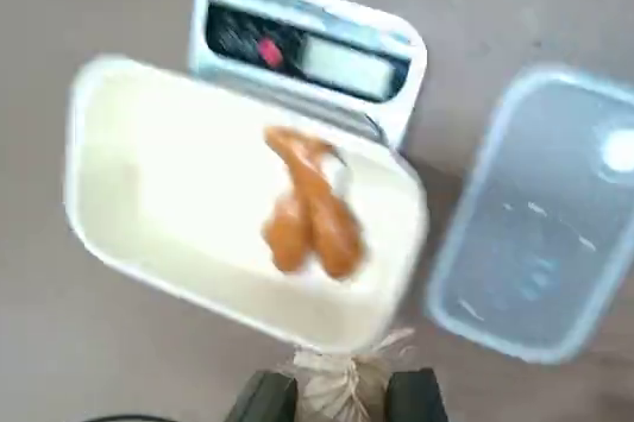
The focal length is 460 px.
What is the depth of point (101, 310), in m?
0.406
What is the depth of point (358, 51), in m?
0.277
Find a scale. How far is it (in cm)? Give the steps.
Pixel: (341, 62)
Endpoints: (192, 15), (419, 91)
Apparent span = sqrt((419 - 192)**2 + (91 - 15)**2) = 239 px
Physical span ~ 15.3 cm
Distance from the camera = focal length * physical span / apparent span = 460 * 15.3 / 239 = 29.4 cm
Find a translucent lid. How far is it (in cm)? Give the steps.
Pixel: (582, 157)
Endpoints: (503, 352), (612, 83)
Apparent span = sqrt((612 - 503)**2 + (352 - 83)**2) = 290 px
Physical span ~ 19.3 cm
Distance from the camera = focal length * physical span / apparent span = 460 * 19.3 / 290 = 30.6 cm
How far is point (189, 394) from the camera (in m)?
0.417
